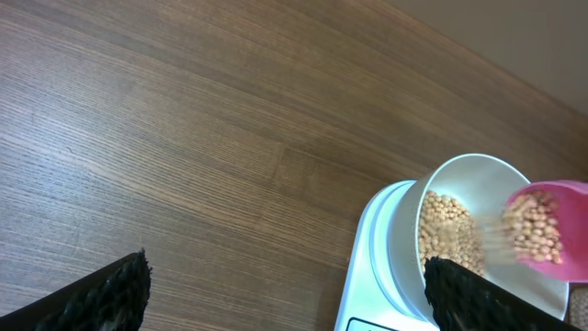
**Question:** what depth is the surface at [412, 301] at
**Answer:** Around 245 millimeters.

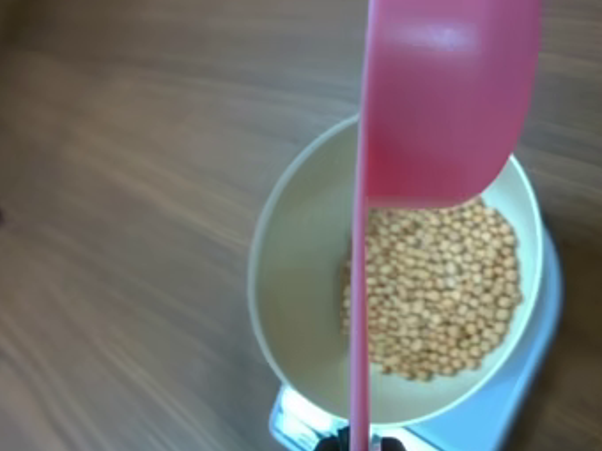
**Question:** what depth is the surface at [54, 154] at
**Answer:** Around 711 millimeters.

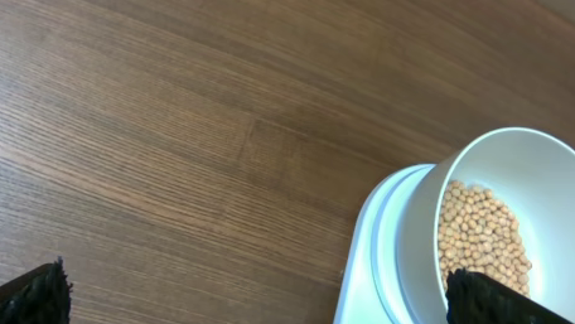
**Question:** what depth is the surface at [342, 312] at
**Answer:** Around 293 millimeters.

